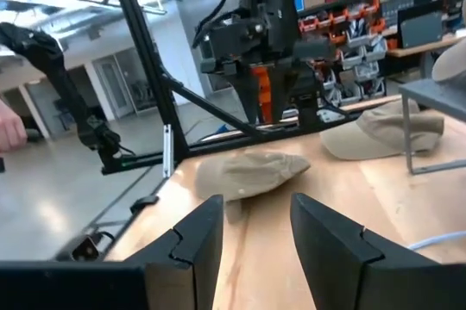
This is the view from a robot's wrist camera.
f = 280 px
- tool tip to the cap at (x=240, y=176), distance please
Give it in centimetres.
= 34.4
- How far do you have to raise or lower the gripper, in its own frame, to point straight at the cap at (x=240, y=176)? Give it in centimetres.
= down: 13.1
